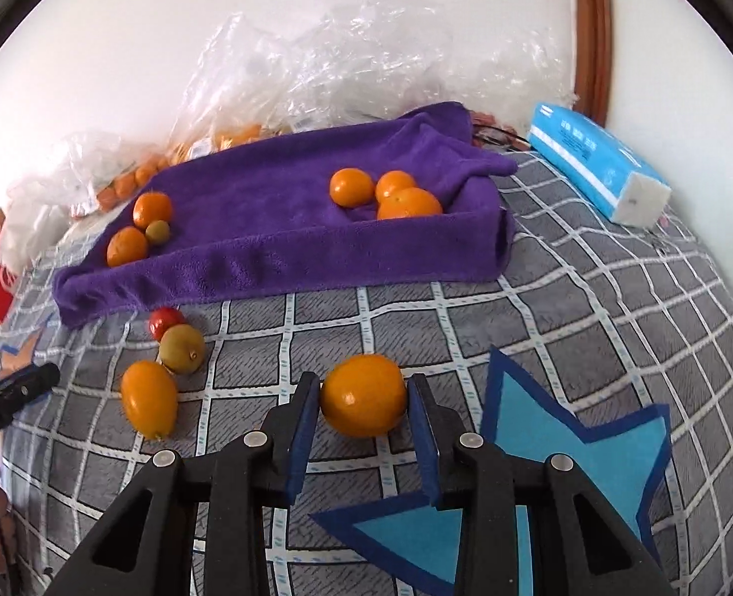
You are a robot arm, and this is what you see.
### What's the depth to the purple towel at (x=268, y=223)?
23cm

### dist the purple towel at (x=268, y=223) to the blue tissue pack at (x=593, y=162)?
29cm

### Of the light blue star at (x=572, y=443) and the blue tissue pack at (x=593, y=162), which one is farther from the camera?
the blue tissue pack

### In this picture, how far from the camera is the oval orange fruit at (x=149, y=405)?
11cm

